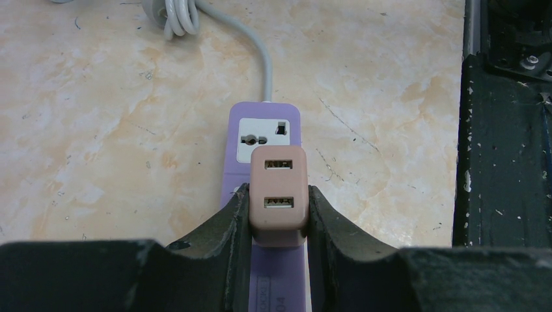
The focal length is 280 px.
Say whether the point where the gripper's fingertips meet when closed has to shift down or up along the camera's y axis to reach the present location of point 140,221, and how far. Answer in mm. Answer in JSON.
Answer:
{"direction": "down", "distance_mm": 24}

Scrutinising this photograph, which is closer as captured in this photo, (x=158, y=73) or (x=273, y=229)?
(x=273, y=229)

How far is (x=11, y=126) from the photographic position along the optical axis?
21.1 cm

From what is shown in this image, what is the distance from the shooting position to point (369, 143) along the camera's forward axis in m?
0.223

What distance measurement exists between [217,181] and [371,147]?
0.121 metres

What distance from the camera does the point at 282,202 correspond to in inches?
4.71

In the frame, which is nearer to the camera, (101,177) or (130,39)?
(101,177)

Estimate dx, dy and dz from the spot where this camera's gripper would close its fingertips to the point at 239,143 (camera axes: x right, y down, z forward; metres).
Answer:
(-0.027, -0.027, 0.031)

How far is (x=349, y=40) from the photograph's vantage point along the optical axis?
0.908 feet

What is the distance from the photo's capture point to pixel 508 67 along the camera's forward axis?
259 mm

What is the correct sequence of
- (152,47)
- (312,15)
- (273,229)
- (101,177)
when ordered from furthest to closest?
(312,15) > (152,47) > (101,177) > (273,229)

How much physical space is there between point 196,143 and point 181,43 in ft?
0.364

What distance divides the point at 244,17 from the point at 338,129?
156mm

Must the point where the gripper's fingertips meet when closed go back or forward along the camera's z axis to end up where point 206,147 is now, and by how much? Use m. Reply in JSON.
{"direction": "forward", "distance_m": 0.064}

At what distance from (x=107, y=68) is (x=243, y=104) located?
0.457 feet

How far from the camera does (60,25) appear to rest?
0.863ft

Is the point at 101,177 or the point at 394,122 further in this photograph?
the point at 394,122

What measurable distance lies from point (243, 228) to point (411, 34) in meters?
0.288

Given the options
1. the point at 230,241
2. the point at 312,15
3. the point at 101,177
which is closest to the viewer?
the point at 230,241

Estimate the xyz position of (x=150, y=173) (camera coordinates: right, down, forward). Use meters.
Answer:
(-0.094, 0.013, 0.201)

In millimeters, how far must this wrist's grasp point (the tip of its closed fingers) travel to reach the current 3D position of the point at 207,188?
71

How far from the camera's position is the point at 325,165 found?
0.212m

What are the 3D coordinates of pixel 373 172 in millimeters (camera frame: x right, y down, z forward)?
(71, 13, 212)

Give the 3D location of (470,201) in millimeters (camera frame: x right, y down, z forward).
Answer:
(140, 34, 204)

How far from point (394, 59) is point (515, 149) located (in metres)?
0.128

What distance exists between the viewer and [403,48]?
27.7 cm

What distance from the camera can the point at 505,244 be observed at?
191 millimetres
